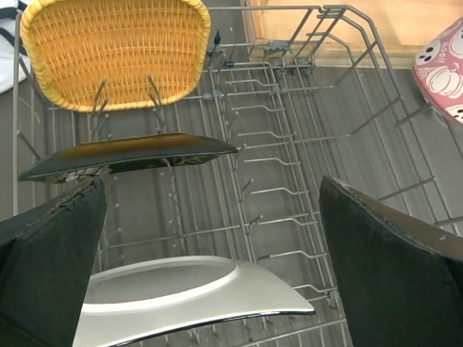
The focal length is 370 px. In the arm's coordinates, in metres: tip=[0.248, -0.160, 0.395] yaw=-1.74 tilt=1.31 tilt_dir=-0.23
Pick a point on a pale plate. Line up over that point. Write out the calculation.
Pale plate: at (186, 298)
Where the gripper would land: (167, 257)
Gap right in the image ≈ 0.010 m
Gap up in the image ≈ -0.039 m
Image right, in the arm's axes = (cos(yaw), sin(yaw)) = (cos(-1.74), sin(-1.74)) = (-0.168, -0.986)
Image up, in the arm's axes = (-sin(yaw), cos(yaw)) = (0.986, -0.168)
Move = gap right · image right + gap up · image up = 0.010 · (-0.168, -0.986) + (-0.039) · (0.986, -0.168) = (-0.040, -0.003) m
Target = tip + move = (0.248, -0.160) + (-0.040, -0.003) = (0.208, -0.163) m
Length of the move = √((-0.040)² + (-0.003)²) = 0.040 m
Lined up already (within 0.02 m)? 0.040 ≥ 0.02, so no
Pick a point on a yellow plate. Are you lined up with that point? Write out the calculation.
Yellow plate: at (120, 43)
Where the gripper would land: (167, 257)
Gap right in the image ≈ -0.067 m
Gap up in the image ≈ 0.231 m
Image right, in the arm's axes = (cos(yaw), sin(yaw)) = (cos(-1.74), sin(-1.74)) = (-0.168, -0.986)
Image up, in the arm's axes = (-sin(yaw), cos(yaw)) = (0.986, -0.168)
Move = gap right · image right + gap up · image up = -0.067 · (-0.168, -0.986) + 0.231 · (0.986, -0.168) = (0.239, 0.027) m
Target = tip + move = (0.248, -0.160) + (0.239, 0.027) = (0.487, -0.133) m
Length of the move = √(0.239² + 0.027²) = 0.241 m
Lined up (within 0.02 m)? 0.241 ≥ 0.02, so no
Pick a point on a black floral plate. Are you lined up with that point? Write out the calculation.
Black floral plate: at (139, 153)
Where the gripper would land: (167, 257)
Gap right in the image ≈ -0.033 m
Gap up in the image ≈ 0.076 m
Image right, in the arm's axes = (cos(yaw), sin(yaw)) = (cos(-1.74), sin(-1.74)) = (-0.168, -0.986)
Image up, in the arm's axes = (-sin(yaw), cos(yaw)) = (0.986, -0.168)
Move = gap right · image right + gap up · image up = -0.033 · (-0.168, -0.986) + 0.076 · (0.986, -0.168) = (0.080, 0.020) m
Target = tip + move = (0.248, -0.160) + (0.080, 0.020) = (0.328, -0.140) m
Length of the move = √(0.080² + 0.020²) = 0.082 m
Lined up (within 0.02 m)? 0.082 ≥ 0.02, so no
